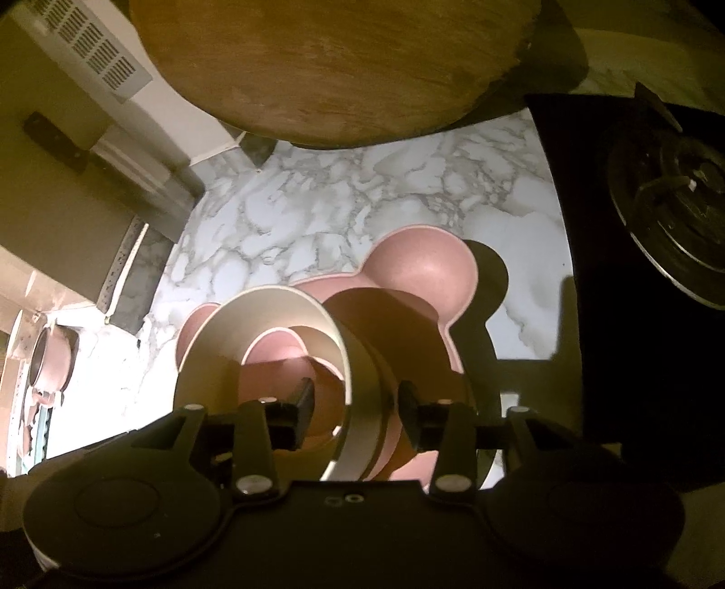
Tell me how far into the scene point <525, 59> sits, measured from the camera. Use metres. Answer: It's roughly 0.310 metres from the lens.
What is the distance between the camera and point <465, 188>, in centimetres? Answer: Depth: 28.3 centimetres.
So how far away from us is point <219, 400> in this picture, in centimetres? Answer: I'd estimate 16.5 centimetres.
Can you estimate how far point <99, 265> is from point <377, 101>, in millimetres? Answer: Around 389 millimetres.
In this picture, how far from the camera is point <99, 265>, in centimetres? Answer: That's 34.2 centimetres.
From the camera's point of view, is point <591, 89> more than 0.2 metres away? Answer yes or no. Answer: Yes.
